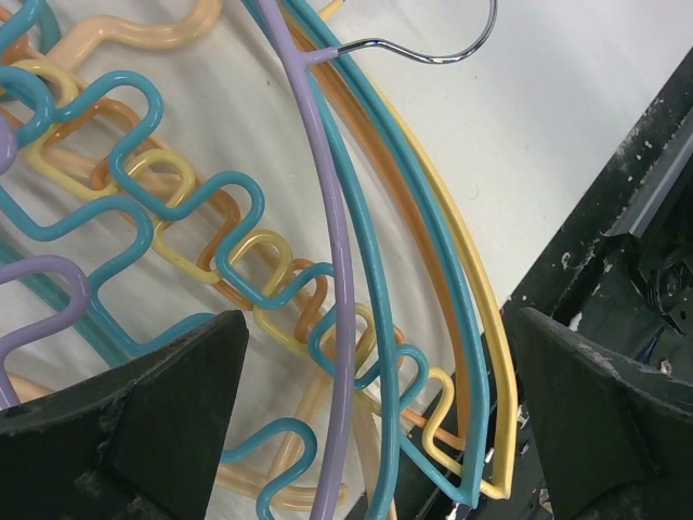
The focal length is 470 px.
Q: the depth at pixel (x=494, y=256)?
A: The depth is 26.7 cm.
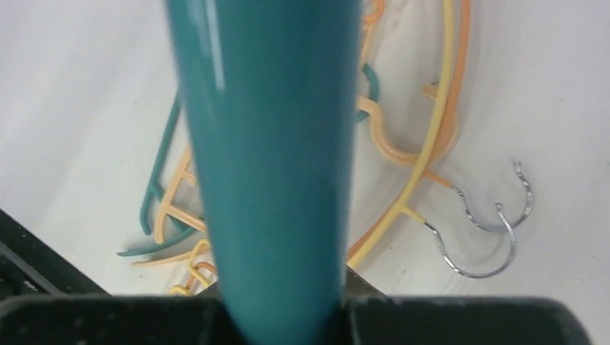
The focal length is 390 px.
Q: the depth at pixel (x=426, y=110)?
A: The depth is 31.3 cm.
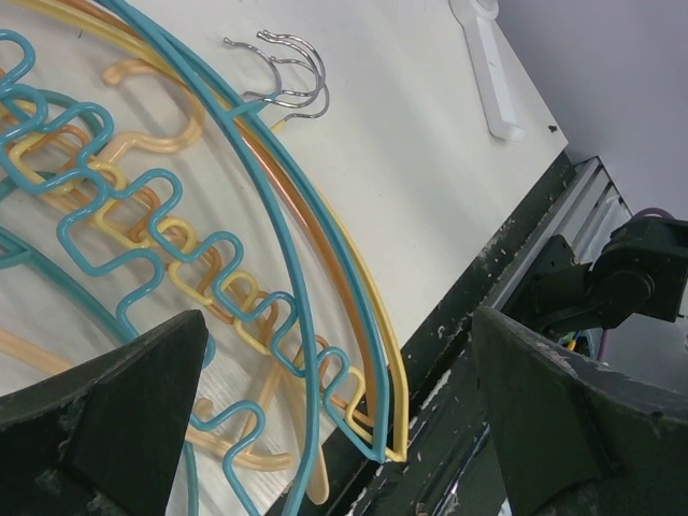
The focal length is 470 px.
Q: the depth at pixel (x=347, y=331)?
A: The depth is 34.7 cm.
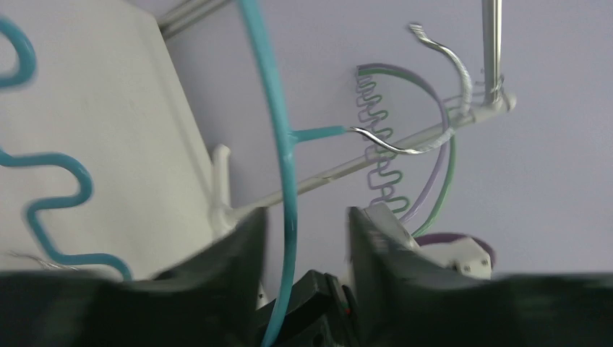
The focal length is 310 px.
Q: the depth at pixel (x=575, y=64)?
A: The depth is 55.9 cm.
